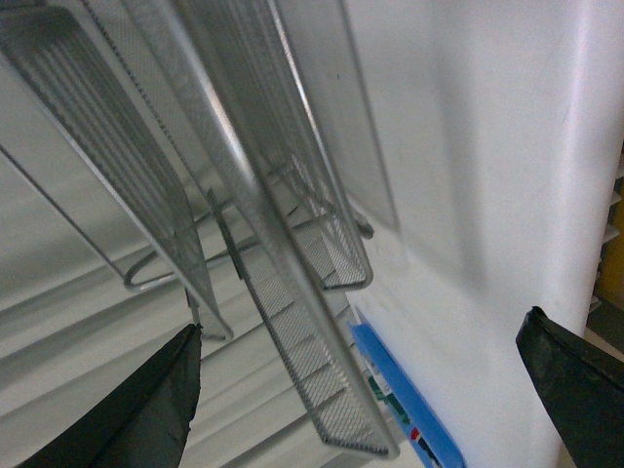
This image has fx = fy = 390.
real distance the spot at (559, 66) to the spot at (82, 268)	57 centimeters
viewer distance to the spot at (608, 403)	7 centimeters
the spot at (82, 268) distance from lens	52 centimeters
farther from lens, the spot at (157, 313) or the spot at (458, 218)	The spot at (157, 313)
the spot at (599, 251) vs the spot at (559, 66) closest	The spot at (559, 66)
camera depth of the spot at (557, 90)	13 centimeters
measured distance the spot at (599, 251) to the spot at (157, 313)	59 centimeters
